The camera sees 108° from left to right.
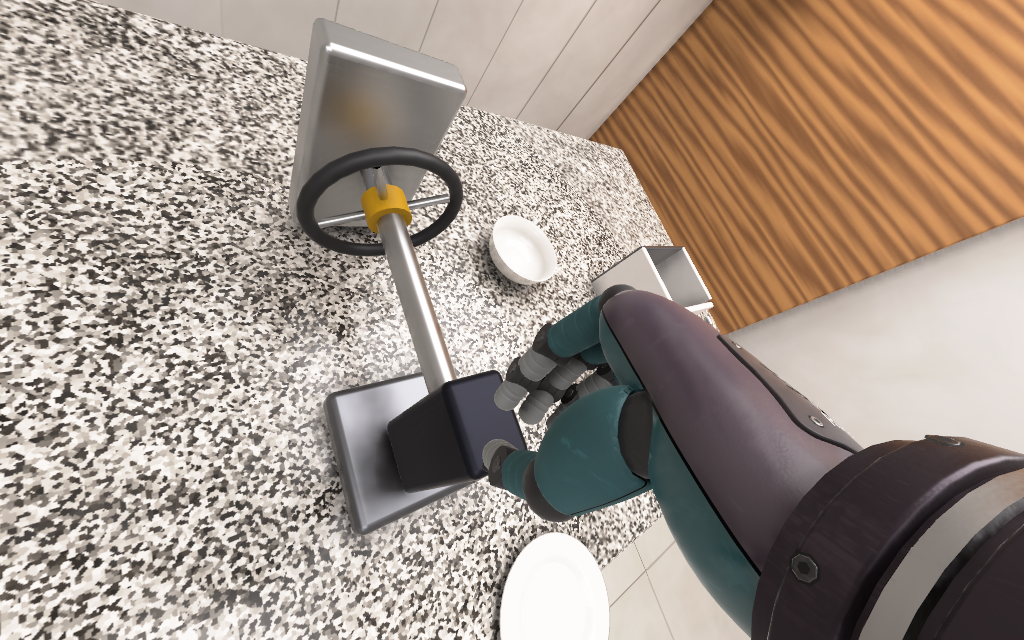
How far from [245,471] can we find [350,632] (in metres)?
0.184

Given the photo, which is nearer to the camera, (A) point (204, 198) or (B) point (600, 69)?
(A) point (204, 198)

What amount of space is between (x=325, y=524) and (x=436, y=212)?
1.564ft

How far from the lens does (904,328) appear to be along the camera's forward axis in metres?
1.463

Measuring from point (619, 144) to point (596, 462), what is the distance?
7.698 feet

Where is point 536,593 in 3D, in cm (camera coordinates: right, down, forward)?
(3.0, 33.8, 45.8)

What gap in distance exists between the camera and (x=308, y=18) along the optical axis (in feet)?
3.905

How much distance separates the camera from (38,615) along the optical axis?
266 millimetres

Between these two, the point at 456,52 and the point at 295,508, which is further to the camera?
the point at 456,52

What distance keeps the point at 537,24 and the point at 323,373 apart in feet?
5.438

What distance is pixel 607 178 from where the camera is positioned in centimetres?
105.2

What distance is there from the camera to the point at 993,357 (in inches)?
51.38

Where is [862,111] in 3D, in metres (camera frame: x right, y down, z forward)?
(1.278, -0.760, 1.351)

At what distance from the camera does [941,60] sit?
3.934ft

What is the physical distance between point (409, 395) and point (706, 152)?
1913 mm

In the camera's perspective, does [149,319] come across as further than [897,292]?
No

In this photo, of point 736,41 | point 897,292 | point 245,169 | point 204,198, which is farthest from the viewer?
point 736,41

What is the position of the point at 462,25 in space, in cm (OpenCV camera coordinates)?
(-18.5, -109.8, 138.1)

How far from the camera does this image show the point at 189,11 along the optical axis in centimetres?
107.2

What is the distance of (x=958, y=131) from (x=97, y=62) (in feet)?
6.860

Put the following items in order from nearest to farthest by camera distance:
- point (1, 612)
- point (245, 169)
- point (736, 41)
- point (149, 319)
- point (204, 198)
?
point (1, 612), point (149, 319), point (204, 198), point (245, 169), point (736, 41)

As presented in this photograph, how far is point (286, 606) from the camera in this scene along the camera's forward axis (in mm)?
337

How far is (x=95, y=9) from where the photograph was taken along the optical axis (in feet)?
1.531
